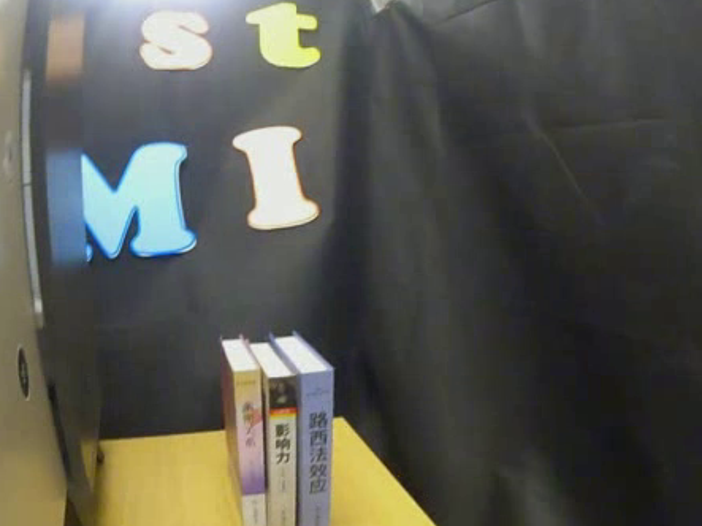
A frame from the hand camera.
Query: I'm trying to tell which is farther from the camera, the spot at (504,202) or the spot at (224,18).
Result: The spot at (224,18)
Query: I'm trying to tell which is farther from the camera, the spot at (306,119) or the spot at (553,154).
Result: The spot at (306,119)
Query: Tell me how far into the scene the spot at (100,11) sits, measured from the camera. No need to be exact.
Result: ~114 cm
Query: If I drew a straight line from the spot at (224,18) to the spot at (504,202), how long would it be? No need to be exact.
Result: ~95 cm
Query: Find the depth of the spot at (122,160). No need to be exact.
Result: ~106 cm
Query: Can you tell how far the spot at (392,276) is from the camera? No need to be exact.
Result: ~112 cm
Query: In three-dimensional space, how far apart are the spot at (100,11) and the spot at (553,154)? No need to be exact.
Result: ~120 cm
